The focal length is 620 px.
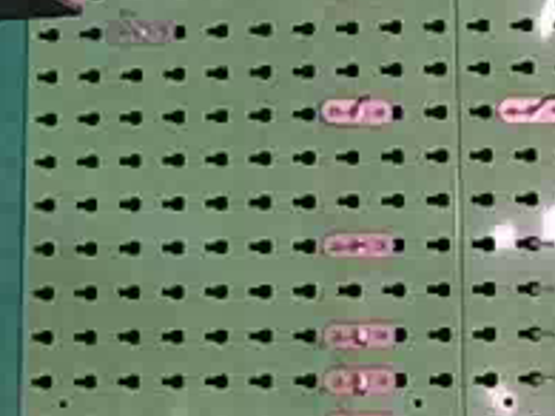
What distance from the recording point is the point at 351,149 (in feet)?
2.268

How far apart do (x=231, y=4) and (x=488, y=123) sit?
1.067 ft

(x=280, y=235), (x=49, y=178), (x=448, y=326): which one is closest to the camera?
(x=448, y=326)

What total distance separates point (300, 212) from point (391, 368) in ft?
0.661

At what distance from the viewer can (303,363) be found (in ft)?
2.233

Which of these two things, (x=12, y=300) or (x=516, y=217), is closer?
(x=516, y=217)

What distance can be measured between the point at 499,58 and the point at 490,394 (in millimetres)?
377

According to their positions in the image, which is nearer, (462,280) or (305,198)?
(462,280)

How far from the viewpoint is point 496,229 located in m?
0.658

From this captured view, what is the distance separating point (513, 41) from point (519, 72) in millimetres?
40

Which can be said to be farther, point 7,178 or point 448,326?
point 7,178

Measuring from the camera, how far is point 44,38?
30.38 inches

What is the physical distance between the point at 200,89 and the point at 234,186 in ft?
0.390

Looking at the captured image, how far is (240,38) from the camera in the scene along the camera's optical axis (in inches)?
28.59

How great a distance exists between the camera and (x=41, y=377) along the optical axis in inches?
29.19

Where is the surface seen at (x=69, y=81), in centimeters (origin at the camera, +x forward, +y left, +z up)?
(75.5, 23.5, 14.5)

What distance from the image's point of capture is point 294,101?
27.92 inches

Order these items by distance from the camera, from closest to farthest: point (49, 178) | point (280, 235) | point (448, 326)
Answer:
point (448, 326), point (280, 235), point (49, 178)

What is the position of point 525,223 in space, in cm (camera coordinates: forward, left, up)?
(65.3, -27.6, -1.7)

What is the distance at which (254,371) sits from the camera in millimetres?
688

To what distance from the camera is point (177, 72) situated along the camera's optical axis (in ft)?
2.512

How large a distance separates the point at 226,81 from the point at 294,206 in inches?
6.46

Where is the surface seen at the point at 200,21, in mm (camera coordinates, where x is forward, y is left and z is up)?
(736, 85, 215)
